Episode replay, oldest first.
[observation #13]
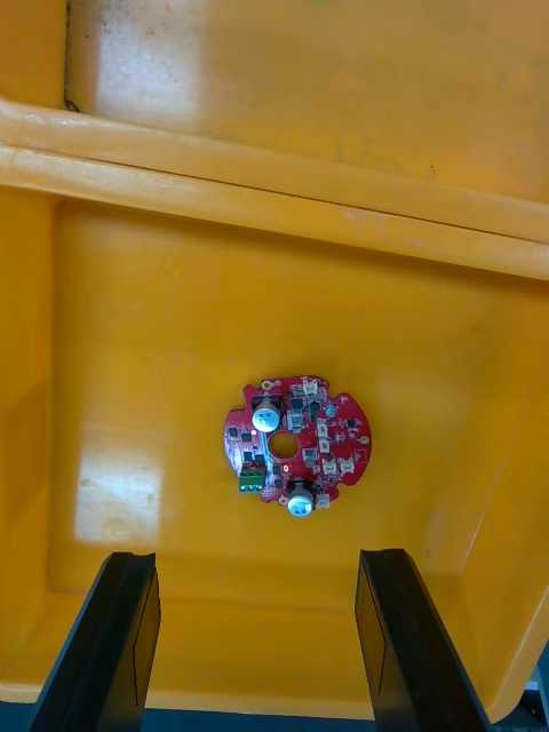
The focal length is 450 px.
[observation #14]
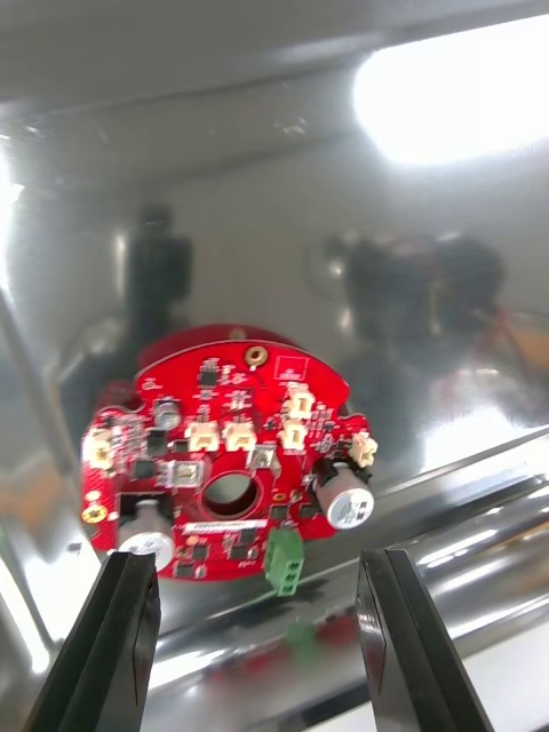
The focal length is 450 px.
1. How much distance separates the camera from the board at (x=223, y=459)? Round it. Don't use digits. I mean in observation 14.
Fourteen centimetres.
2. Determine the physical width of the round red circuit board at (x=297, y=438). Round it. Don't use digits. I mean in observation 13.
Nine centimetres.
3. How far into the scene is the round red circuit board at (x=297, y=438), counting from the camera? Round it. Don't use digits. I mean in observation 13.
Twenty-eight centimetres.
